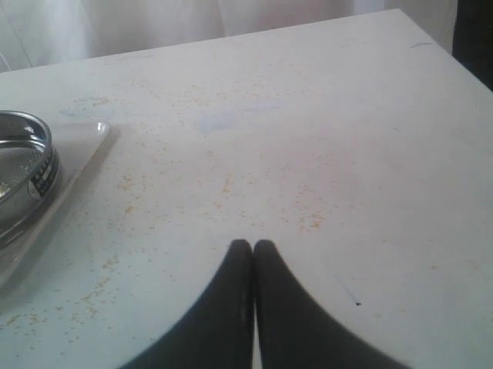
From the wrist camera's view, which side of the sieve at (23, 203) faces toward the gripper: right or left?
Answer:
right
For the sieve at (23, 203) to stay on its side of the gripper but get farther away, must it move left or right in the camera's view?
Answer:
left
